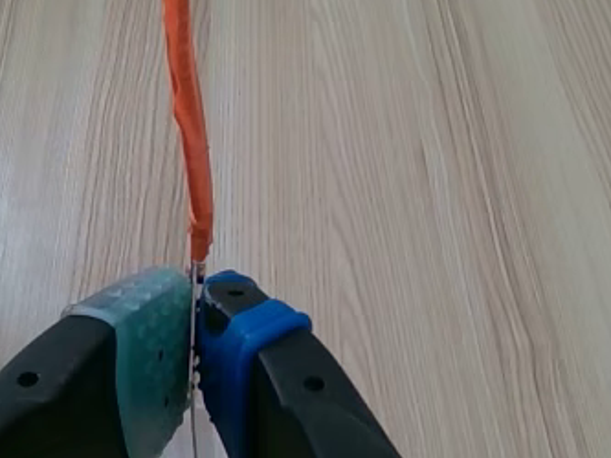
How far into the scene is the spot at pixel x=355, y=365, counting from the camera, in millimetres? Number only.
395
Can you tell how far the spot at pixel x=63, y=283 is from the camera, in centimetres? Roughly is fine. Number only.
42
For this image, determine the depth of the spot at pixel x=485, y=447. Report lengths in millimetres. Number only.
371
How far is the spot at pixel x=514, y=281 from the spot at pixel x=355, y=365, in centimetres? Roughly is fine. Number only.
11
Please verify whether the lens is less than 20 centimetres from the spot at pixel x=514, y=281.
no
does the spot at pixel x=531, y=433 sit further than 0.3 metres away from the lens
yes
